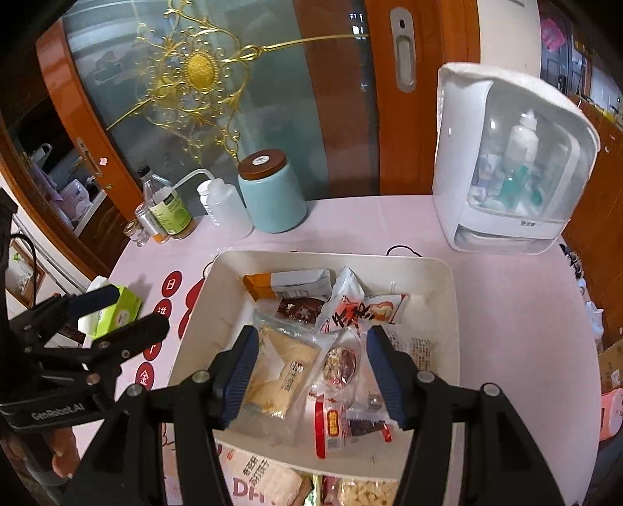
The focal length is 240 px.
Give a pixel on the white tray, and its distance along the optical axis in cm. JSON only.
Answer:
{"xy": [448, 308], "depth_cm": 23.8}

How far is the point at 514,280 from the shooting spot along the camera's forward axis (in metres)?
0.30

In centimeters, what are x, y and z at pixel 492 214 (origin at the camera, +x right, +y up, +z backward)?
(25.0, 7.4, -25.4)

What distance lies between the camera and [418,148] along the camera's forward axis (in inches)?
15.27

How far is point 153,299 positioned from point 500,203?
2.134 feet

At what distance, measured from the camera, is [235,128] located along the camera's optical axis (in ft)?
1.30

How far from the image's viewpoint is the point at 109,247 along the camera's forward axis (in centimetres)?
103.3

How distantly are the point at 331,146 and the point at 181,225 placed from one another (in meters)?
0.37

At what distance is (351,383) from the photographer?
24.1 cm

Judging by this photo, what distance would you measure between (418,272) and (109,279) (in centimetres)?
74.9

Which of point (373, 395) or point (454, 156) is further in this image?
point (454, 156)

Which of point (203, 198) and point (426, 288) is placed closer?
point (426, 288)

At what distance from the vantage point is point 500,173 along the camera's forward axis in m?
0.24

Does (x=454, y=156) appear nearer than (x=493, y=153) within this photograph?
No

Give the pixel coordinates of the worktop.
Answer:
(518, 323)

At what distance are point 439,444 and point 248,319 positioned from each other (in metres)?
0.34

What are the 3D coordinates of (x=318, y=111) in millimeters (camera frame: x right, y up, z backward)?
(12, 295, -377)

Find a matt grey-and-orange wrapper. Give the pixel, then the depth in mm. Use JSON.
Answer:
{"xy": [288, 282], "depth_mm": 324}

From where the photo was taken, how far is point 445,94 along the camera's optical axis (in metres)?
0.23

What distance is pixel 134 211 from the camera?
1.850 ft
